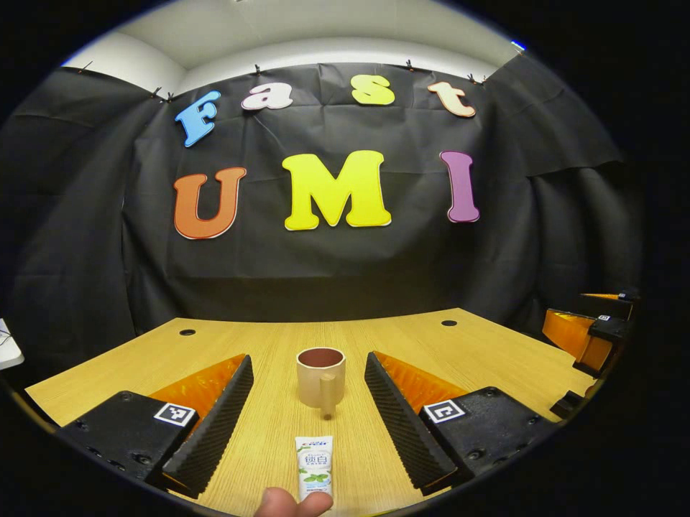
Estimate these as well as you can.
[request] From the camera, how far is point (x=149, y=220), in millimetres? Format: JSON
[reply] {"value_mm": 585}
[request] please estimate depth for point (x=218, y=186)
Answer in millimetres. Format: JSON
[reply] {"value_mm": 670}
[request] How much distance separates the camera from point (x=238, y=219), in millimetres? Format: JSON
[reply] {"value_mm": 675}
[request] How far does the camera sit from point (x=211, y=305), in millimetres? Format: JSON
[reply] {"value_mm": 646}
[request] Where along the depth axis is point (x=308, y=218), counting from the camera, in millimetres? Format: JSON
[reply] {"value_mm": 690}
